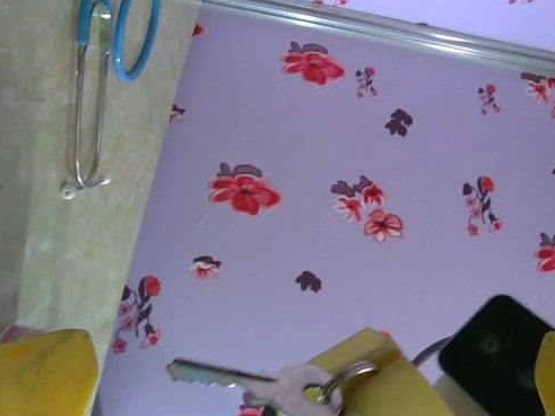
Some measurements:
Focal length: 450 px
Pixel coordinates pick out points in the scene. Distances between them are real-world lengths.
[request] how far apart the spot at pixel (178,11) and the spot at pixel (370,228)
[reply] 451 mm
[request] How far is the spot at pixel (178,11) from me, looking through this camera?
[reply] 637 mm
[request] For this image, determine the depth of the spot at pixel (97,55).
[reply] 406 mm
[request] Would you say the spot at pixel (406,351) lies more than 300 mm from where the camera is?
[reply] Yes
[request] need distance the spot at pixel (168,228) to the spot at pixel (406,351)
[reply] 424 mm
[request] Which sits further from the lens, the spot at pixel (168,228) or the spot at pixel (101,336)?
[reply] The spot at pixel (168,228)
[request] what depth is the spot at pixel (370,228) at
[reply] 747 mm
